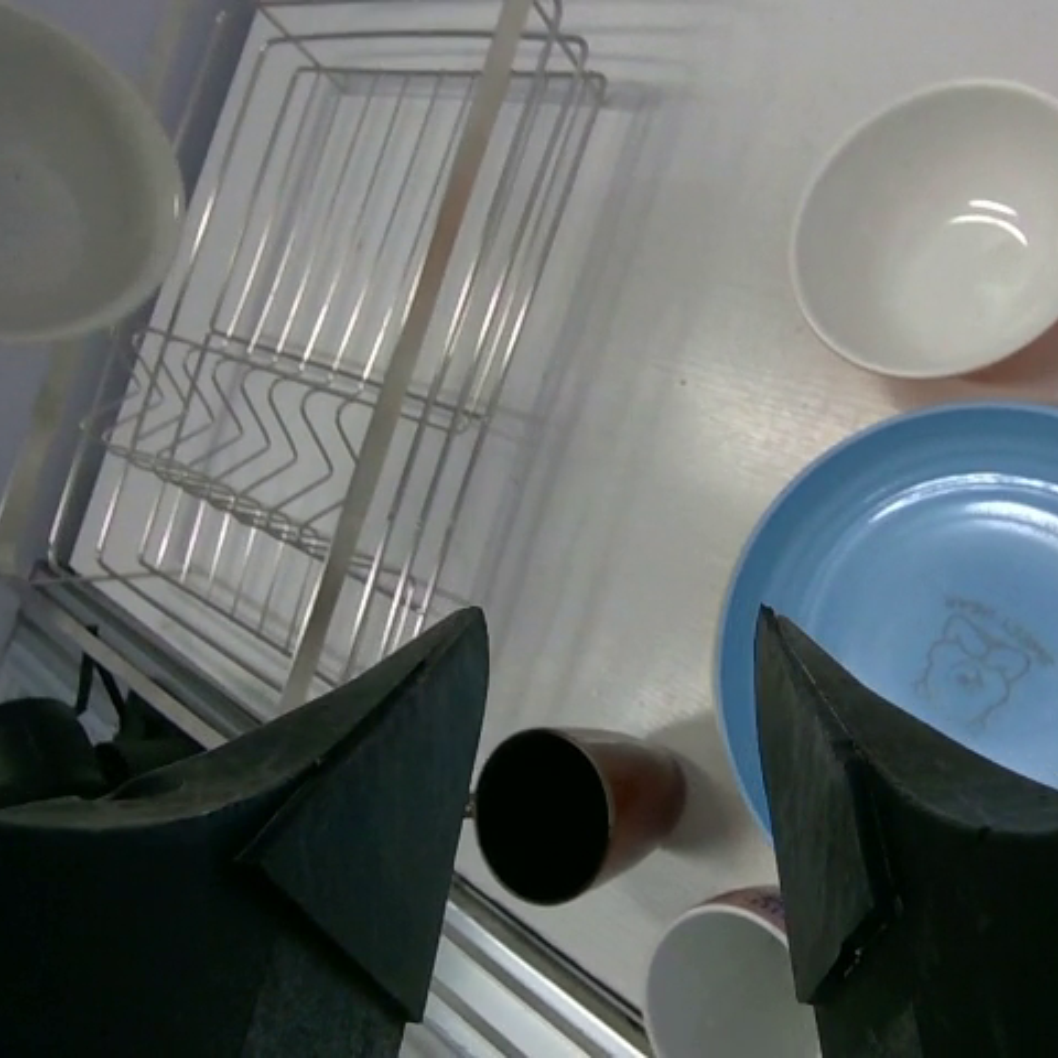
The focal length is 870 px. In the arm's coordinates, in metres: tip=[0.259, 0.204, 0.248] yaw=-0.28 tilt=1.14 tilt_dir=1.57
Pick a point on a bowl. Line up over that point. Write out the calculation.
Bowl: pixel (951, 230)
Spot straight below the gripper: (932, 665)
Gap right in the picture ≈ 0.015 m
Gap up in the picture ≈ 0.186 m
Picture right, in the arm's axes = (cos(yaw), sin(yaw)) = (cos(-0.28), sin(-0.28)) = (0.961, -0.276)
Picture up, in the arm's axes = (-sin(yaw), cos(yaw)) = (0.276, 0.961)
Move = gap right * picture right + gap up * picture up = 0.015 * (0.961, -0.276) + 0.186 * (0.276, 0.961) = (0.066, 0.175) m
Goal = tip + move = (0.259, 0.204) + (0.066, 0.175) = (0.325, 0.379) m
Length of the move = sqrt(0.066^2 + 0.175^2) = 0.187 m
Lined up to begin with (within 0.02 m)? 0.187 >= 0.02, so no
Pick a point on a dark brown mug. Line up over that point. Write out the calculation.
Dark brown mug: pixel (574, 803)
Spot straight below the gripper: (932, 665)
Gap right in the picture ≈ -0.151 m
Gap up in the picture ≈ -0.059 m
Picture right, in the arm's axes = (cos(yaw), sin(yaw)) = (cos(-0.28), sin(-0.28)) = (0.961, -0.276)
Picture up, in the arm's axes = (-sin(yaw), cos(yaw)) = (0.276, 0.961)
Move = gap right * picture right + gap up * picture up = -0.151 * (0.961, -0.276) + (-0.059) * (0.276, 0.961) = (-0.161, -0.015) m
Goal = tip + move = (0.259, 0.204) + (-0.161, -0.015) = (0.098, 0.189) m
Length of the move = sqrt((-0.161)^2 + (-0.015)^2) = 0.162 m
Lined up to begin with (within 0.02 m)? 0.162 >= 0.02, so no
